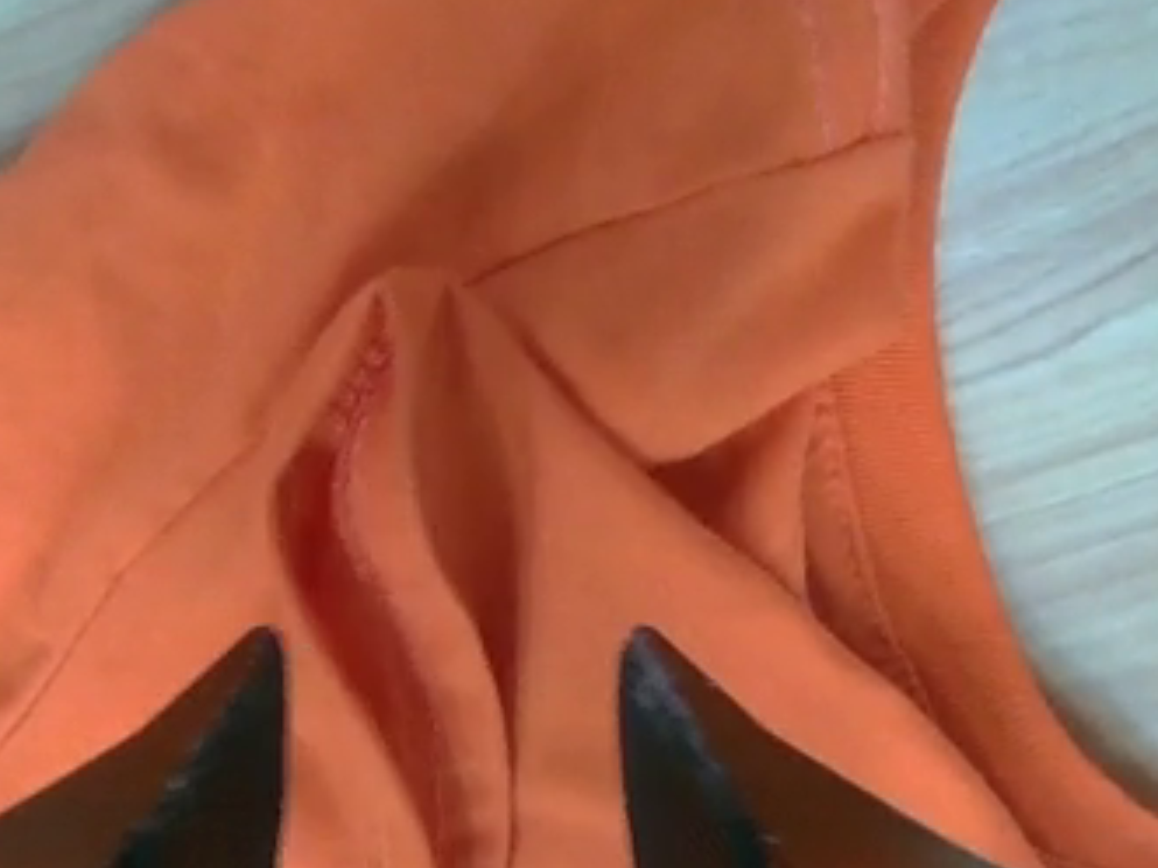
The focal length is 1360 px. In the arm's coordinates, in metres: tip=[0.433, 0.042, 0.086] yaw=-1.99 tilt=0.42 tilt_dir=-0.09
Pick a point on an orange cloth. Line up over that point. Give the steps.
Orange cloth: pixel (446, 316)
Spot straight below the gripper: (503, 477)
Gap right in the image ≈ -0.009 m
Gap up in the image ≈ 0.022 m
Image right, in the arm's axes = (cos(yaw), sin(yaw)) = (cos(-1.99), sin(-1.99)) = (-0.407, -0.913)
Image up, in the arm's axes = (-sin(yaw), cos(yaw)) = (0.913, -0.407)
Move = gap right × image right + gap up × image up = -0.009 × (-0.407, -0.913) + 0.022 × (0.913, -0.407) = (0.024, -0.001) m
New position = tip + move = (0.433, 0.042) + (0.024, -0.001) = (0.457, 0.041) m
Distance to move = √(0.024² + (-0.001)²) = 0.024 m
Lined up before moving (within 0.02 m)? 0.024 ≥ 0.02, so no
